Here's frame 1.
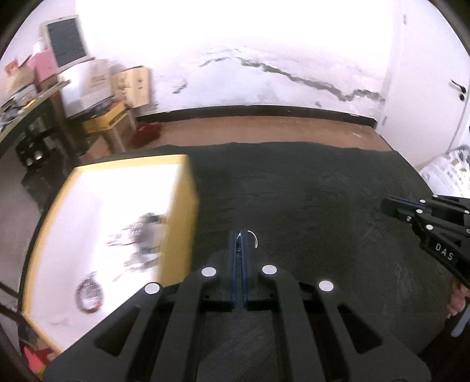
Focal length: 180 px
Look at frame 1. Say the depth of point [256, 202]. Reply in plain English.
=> From the lens, point [256, 202] is about 315 mm away.
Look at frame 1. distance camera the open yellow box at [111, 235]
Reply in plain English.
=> The range from the camera to the open yellow box at [111, 235] is 268 mm.
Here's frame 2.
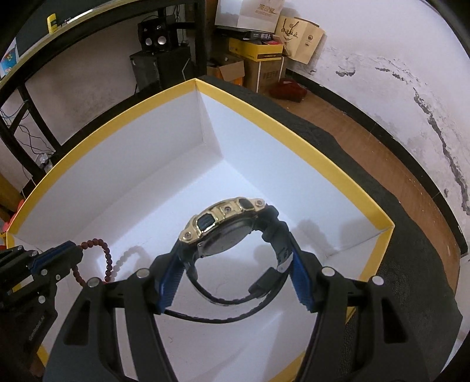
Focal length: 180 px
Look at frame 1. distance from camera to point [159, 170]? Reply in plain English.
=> The estimated depth of point [159, 170] from the camera is 265 mm.
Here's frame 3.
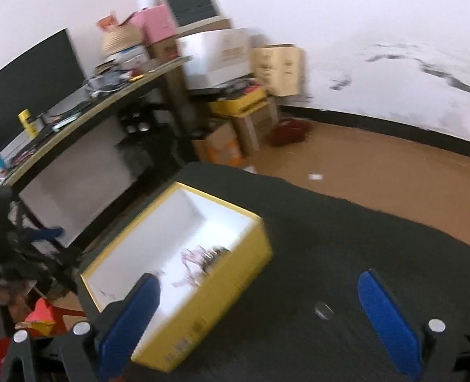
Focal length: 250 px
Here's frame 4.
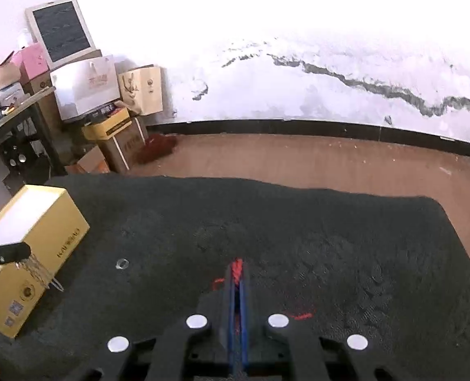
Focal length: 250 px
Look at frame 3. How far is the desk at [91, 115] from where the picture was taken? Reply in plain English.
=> In camera coordinates, the desk at [91, 115] has a depth of 787 mm.
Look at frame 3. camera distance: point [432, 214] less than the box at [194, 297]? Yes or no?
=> No
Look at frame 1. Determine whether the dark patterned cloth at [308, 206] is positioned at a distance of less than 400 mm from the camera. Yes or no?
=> Yes
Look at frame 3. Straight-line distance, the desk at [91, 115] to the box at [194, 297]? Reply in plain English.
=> Straight-line distance, the desk at [91, 115] to the box at [194, 297]: 780 mm.
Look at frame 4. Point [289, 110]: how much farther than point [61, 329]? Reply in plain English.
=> Measured from the camera, point [289, 110] sits behind point [61, 329] by 1218 mm.
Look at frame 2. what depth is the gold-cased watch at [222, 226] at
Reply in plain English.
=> From the lens, the gold-cased watch at [222, 226] is about 94 mm away.
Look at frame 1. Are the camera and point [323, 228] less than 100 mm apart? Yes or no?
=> No
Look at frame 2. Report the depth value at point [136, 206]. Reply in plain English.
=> As far as I can tell, point [136, 206] is 209 mm from the camera.
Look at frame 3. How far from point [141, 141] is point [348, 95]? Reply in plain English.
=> Going straight from point [348, 95] to point [141, 141] covers 1273 mm.
